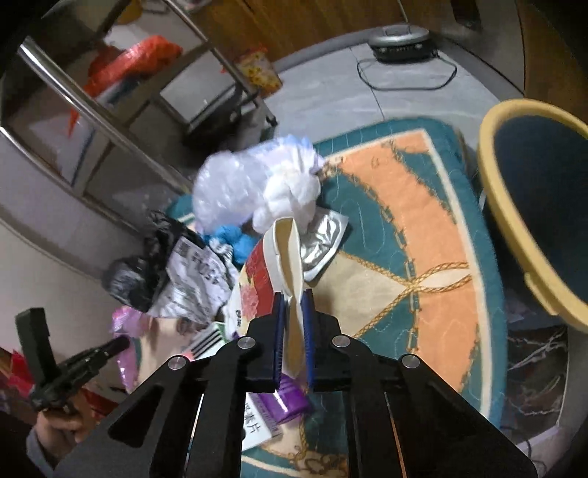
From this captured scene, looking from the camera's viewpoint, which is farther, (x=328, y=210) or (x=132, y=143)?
(x=132, y=143)

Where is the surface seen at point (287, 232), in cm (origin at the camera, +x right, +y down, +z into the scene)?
(-0.5, -0.7, 13.9)

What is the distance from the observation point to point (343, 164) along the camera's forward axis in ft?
0.785

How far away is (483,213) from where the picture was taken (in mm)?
145

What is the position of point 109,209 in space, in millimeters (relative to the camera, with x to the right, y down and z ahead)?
(-566, -106, 513)

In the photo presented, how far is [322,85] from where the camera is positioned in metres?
0.850

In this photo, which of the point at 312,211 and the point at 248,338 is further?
the point at 312,211

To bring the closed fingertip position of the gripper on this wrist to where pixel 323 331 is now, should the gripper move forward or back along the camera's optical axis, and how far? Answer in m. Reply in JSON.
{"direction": "back", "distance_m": 0.041}

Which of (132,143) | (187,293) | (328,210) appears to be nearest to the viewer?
(187,293)

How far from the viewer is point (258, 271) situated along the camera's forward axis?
139 millimetres

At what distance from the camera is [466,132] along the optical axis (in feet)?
1.367

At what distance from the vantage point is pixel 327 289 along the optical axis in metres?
0.188

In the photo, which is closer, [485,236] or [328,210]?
[485,236]

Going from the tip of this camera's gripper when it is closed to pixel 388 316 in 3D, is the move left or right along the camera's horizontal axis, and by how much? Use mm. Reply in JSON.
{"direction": "right", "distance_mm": 69}

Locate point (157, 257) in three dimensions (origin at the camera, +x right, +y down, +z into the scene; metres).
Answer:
(-0.130, 0.013, 0.185)

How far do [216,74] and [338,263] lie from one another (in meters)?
1.394

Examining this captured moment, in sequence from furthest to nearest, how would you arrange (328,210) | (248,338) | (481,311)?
(328,210) > (481,311) > (248,338)

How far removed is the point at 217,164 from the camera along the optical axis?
0.664 ft

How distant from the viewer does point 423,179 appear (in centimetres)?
18.1

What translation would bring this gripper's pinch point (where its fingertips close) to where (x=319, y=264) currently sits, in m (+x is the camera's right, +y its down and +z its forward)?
(0.021, -0.019, 0.068)

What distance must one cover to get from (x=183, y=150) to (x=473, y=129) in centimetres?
105.2

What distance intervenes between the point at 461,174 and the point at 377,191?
8.8 cm

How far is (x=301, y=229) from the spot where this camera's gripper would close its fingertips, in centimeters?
8.5

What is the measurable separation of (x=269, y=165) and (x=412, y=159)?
0.154 m

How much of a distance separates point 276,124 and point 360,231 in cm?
81.7

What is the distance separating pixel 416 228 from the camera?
0.169m

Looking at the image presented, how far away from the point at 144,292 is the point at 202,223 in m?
0.094
